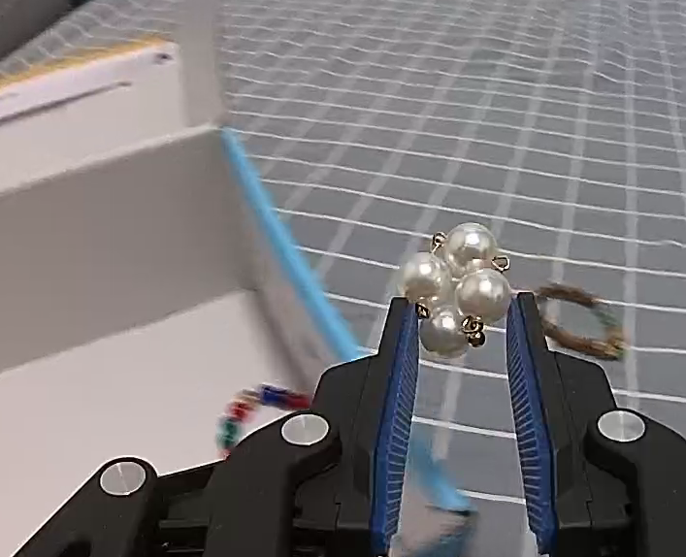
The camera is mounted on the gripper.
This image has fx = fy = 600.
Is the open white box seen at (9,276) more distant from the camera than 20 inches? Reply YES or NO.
NO
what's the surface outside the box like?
it's a grey cloth with a grid of white lines, a bit wrinkled in places.
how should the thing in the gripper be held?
grip it gently so the round beads don't slip out or get scratched.
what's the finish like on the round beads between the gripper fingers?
smooth and shiny, like pearls
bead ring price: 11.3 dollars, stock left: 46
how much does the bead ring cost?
11.3 dollars
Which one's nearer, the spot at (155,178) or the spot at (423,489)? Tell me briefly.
The spot at (423,489) is nearer the lens.
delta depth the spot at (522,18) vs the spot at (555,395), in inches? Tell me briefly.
The spot at (522,18) is farther by 26.0 inches.
